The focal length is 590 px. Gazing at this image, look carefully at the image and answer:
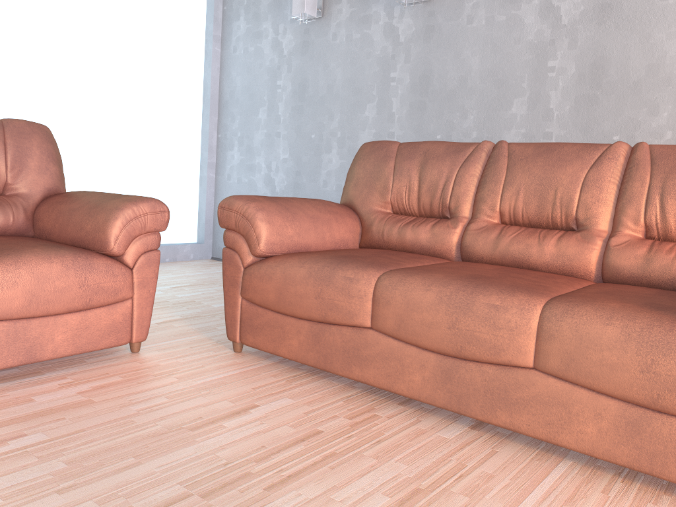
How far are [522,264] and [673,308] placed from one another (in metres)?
0.70

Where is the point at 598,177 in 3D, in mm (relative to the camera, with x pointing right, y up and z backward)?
(980, 287, -2203)

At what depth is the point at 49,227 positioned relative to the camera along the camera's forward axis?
7.93 feet

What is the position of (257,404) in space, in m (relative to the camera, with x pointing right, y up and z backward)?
(-0.26, -0.49, -1.90)

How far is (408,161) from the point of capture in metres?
2.72

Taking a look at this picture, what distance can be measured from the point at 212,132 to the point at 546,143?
3248 millimetres

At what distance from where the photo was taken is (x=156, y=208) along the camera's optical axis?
230cm

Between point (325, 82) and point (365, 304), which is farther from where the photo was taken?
point (325, 82)

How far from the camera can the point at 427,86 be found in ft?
12.3

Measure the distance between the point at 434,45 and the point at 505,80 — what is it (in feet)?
1.81

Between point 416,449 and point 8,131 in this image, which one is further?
point 8,131

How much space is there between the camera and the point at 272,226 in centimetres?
232

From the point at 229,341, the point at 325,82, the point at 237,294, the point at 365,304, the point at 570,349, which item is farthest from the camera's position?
the point at 325,82

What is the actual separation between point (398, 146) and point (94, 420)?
1834mm

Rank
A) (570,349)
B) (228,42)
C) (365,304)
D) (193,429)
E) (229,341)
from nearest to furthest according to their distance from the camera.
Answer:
(570,349) → (193,429) → (365,304) → (229,341) → (228,42)

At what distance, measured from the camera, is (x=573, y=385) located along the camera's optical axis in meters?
1.59

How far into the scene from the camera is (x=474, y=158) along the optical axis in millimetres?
2555

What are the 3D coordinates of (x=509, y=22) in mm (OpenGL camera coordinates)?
(999, 1341, -3402)

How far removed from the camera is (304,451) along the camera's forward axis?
1591 millimetres

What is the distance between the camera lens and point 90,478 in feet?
4.53

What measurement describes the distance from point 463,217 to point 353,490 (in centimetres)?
139

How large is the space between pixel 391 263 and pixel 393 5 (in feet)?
7.91

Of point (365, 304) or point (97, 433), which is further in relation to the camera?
point (365, 304)
